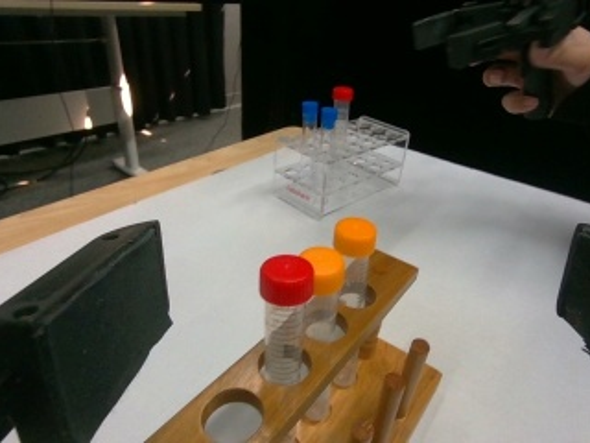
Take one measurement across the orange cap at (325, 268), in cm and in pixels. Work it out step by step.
Physical size ≈ 2.0 cm
Edge pixels: (319, 248), (334, 292)
Size in the image = √((334 - 319)² + (292 - 248)²) = 46 px
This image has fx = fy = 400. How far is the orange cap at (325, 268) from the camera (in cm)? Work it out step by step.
Distance from the camera = focal length · physical size / size in the image = 400 · 2.0 / 46 = 17.4 cm
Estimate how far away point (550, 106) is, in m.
0.377
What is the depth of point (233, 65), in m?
2.732
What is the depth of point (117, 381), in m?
0.074
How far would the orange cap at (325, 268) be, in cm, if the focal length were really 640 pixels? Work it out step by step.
Distance from the camera = focal length · physical size / size in the image = 640 · 2.0 / 46 = 27.8 cm
